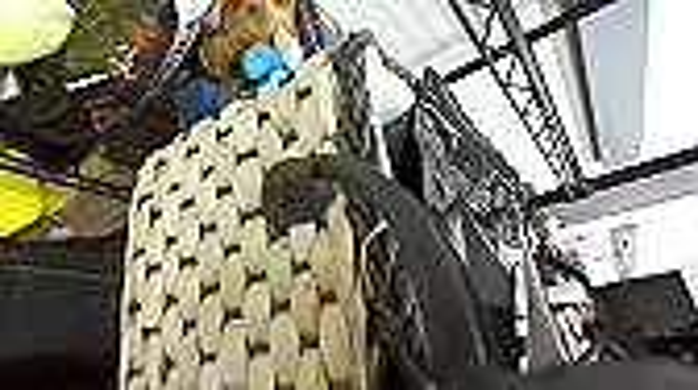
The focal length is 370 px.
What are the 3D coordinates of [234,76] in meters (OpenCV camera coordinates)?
(-0.142, -0.168, 0.483)

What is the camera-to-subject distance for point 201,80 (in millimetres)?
508

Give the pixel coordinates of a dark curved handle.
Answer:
(421, 238)

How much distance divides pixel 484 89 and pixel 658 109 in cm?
51.1

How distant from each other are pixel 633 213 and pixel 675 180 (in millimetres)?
247

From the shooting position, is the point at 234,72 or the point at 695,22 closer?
the point at 234,72

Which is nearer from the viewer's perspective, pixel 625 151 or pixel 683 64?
pixel 683 64

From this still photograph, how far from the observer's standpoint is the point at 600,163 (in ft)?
4.183

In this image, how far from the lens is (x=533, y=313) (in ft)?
1.297

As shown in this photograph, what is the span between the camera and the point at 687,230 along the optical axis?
2.333 m

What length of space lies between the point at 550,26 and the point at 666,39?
0.367m

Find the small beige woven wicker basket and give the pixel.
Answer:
(243, 271)

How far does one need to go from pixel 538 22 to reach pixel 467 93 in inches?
14.00

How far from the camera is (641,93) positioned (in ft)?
3.017

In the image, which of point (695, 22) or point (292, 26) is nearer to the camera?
point (292, 26)

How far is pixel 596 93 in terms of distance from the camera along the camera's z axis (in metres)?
0.897

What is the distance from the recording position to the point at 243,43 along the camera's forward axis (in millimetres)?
483

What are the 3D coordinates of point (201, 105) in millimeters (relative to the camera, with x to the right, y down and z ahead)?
(-194, -136, 506)

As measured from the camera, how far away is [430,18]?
2.501 ft
